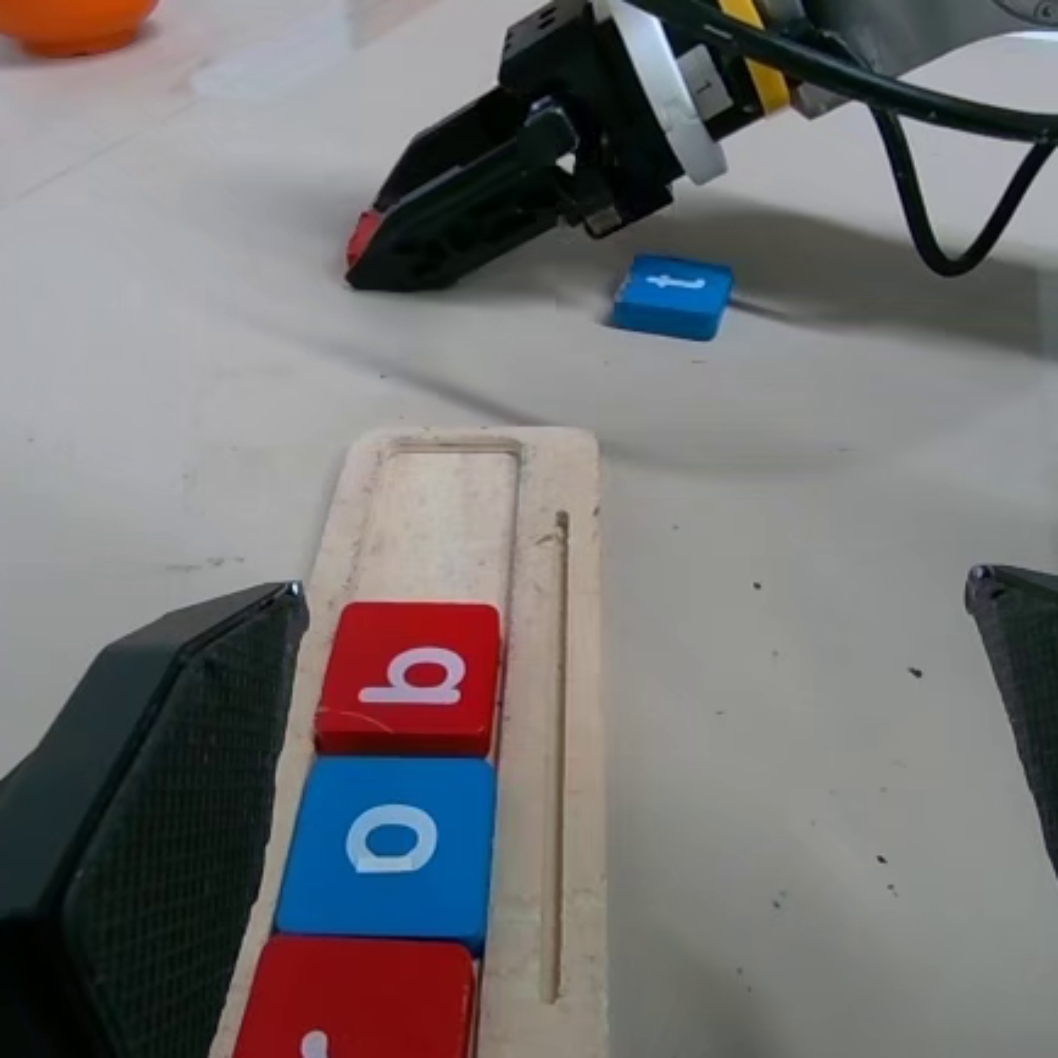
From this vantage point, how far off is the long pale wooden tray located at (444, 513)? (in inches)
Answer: 8.7
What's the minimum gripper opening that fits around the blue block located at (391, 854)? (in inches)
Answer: 1.2
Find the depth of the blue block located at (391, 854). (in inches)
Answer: 5.9
